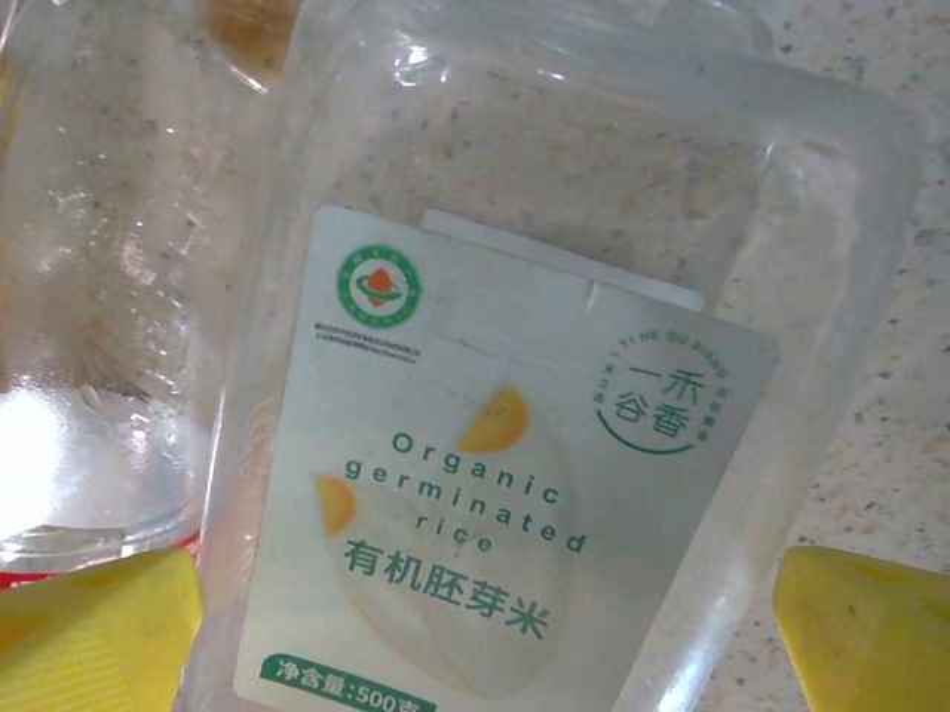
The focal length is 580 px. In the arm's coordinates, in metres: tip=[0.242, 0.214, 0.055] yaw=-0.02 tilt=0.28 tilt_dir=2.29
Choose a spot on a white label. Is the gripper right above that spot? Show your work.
White label: pixel (505, 445)
Spot straight below the gripper: (485, 577)
Offset right in the picture: about 0.003 m
Offset up in the picture: about 0.025 m
Picture right, in the arm's axes = (cos(yaw), sin(yaw)) = (cos(-0.02), sin(-0.02)) = (1.000, -0.020)
Picture up, in the arm's axes = (-sin(yaw), cos(yaw)) = (0.020, 1.000)
Move = offset right * picture right + offset up * picture up = 0.003 * (1.000, -0.020) + 0.025 * (0.020, 1.000) = (0.004, 0.025) m
New position = tip + move = (0.242, 0.214) + (0.004, 0.025) = (0.246, 0.239) m
Distance to move = sqrt(0.004^2 + 0.025^2) = 0.025 m
Lined up (within 0.02 m)? 0.025 >= 0.02, so no
